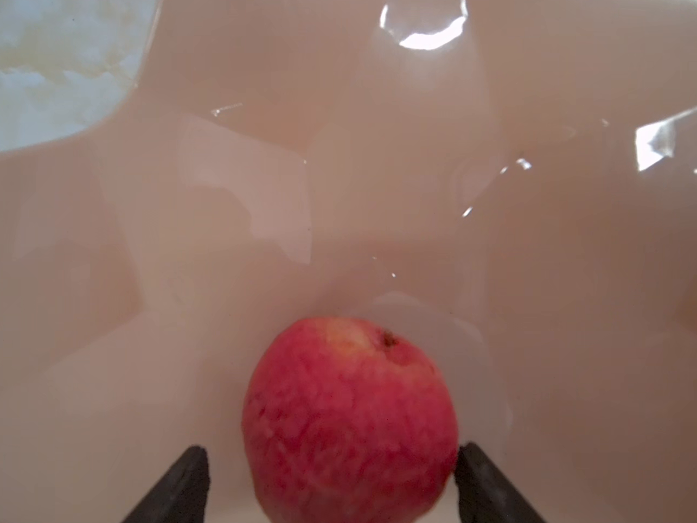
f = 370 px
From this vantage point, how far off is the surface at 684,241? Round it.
10cm

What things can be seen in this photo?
A red fruit, dark gripper fingertips, a shiny pale surface, and a light bluish-white patch in a corner.

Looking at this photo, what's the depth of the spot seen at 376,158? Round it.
11cm

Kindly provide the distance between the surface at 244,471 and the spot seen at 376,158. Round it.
10cm

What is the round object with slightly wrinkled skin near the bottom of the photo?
It looks like a red apple with wrinkled skin.

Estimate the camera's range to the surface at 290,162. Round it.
11cm

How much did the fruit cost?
Can't tell from the photo.

